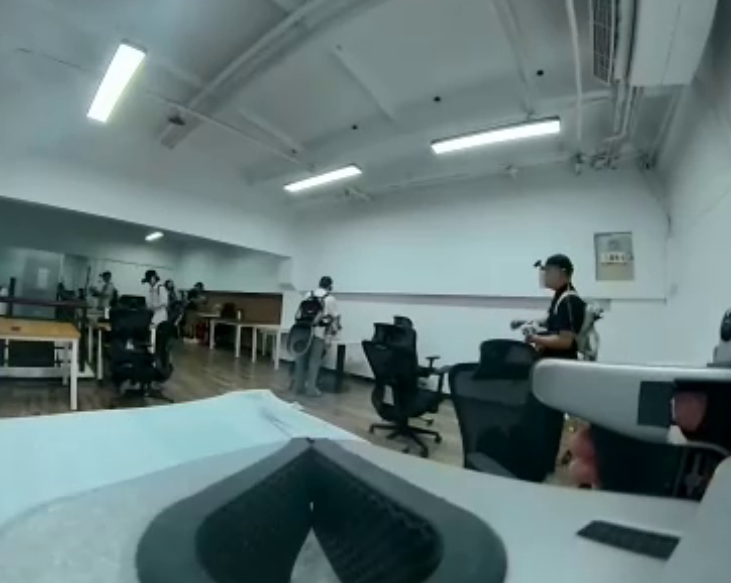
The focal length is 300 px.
Prompt: How long would a straight line from the spot at <211, 25> to the tablecloth at <65, 456> be? Use a full sentence.
Response: The tablecloth at <65, 456> lies at a distance from the spot at <211, 25> of about 10 feet.

Prompt: Say the depth of the spot at <231, 113>. Use a full sentence.
Response: From the lens, the spot at <231, 113> is about 10 feet away.

Prompt: What is the distance between the camera and the spot at <382, 374>? Use a full sentence.
Response: The camera is separated from the spot at <382, 374> by 8 feet.

Prompt: Identify the one closer to the camera: the tablecloth at <65, 456> or the spot at <211, 25>. Use a full sentence.
Response: Comparing the tablecloth at <65, 456> with the spot at <211, 25>, the nearer to the camera is the tablecloth at <65, 456>.

Prompt: distance camera the spot at <471, 134>
Use a full sentence.
Response: Looking through the camera, the spot at <471, 134> is about 9 feet away.

Prompt: How far is the spot at <400, 271> from me, looking through this camera? Use a full sentence.
Response: Relative to the camera, the spot at <400, 271> sits at a depth of 15 feet.

Prompt: How far is the spot at <471, 134> to the spot at <528, 235>? Use a full sentence.
Response: The estimated distance from the spot at <528, 235> to the spot at <471, 134> is 6 feet.

